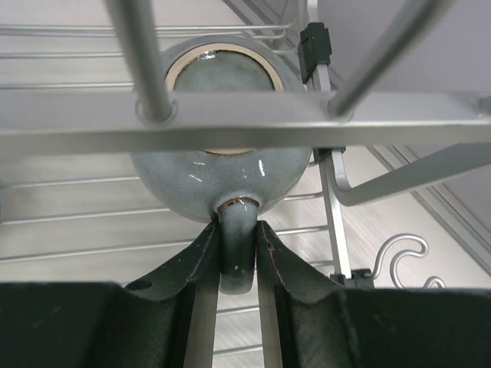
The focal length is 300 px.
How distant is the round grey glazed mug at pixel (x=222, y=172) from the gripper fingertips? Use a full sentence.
Distance from the claw tips to the round grey glazed mug at pixel (x=222, y=172) is estimated at 3.5 cm.
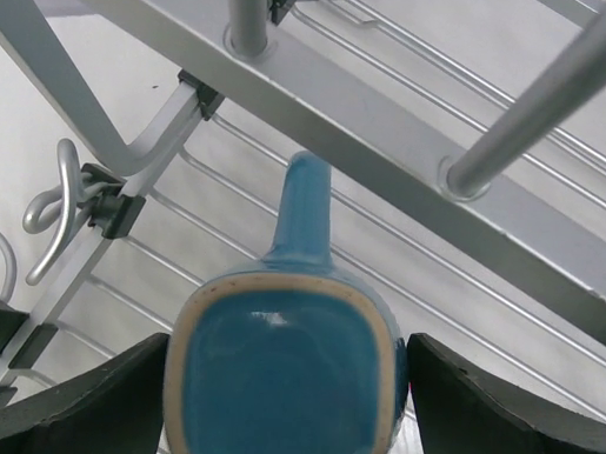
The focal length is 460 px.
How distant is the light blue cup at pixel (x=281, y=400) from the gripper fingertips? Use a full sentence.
Distance from the claw tips to the light blue cup at pixel (x=281, y=400) is estimated at 5.0 cm.
